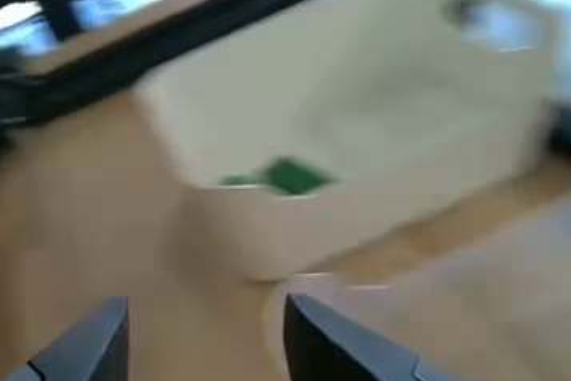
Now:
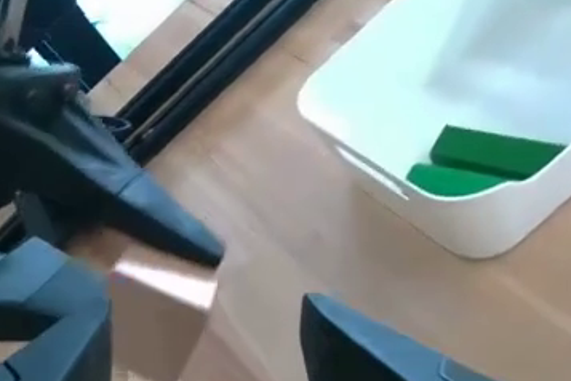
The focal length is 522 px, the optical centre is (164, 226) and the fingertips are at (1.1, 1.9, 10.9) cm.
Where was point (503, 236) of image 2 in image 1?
[260, 255]
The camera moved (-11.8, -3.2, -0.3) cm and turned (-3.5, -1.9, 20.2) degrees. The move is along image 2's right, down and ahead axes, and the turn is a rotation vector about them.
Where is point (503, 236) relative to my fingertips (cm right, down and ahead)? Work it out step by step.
Same point in image 1: (260, 255)
Lens distortion: small
Corrected for the turn = (260, 255) rotated by (3.5, 1.9, -20.2) degrees = (276, 186)
Parallax in x = 276 − 503 = -227 px
Pixels from centre = 276 − 164 = 112 px
Depth = (focal length × move right − pixels from centre × move ahead) / parallax = (522 × (-11.8) − 112 × (-0.3)) / (-227) = (-6159.6 − (-33.6)) / (-227) = -6126 / (-227) = 27.0 cm
Right of the camera ≈ 17.7 cm
Down from the camera ≈ 0.5 cm
Offset = (right, down, depth) − fingertips = (17.7, 0.5, 27.0) − (1.1, 1.9, 10.9) = (16.6, -1.4, 16.1) cm
If I closed now, would that point be between the fingertips? no
